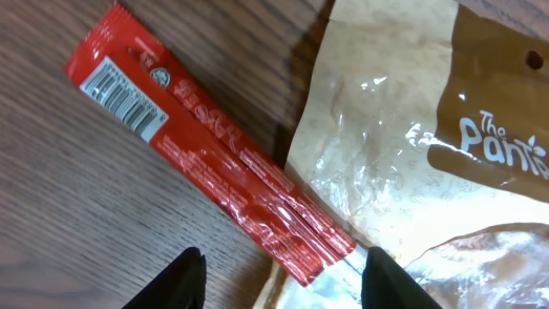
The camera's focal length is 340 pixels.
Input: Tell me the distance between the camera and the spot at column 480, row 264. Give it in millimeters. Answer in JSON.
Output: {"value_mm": 132}
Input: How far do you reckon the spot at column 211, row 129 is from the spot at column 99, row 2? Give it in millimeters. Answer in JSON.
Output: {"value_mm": 61}
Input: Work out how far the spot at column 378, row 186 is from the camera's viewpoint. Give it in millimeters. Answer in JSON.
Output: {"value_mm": 122}
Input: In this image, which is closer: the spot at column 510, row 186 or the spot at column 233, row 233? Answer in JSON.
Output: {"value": "spot at column 510, row 186"}
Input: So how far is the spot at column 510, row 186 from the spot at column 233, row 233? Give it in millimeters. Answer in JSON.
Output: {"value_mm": 110}
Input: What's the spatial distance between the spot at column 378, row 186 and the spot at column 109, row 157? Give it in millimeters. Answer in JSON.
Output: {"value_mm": 108}
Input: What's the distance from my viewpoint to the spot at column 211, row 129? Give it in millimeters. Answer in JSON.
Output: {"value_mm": 124}
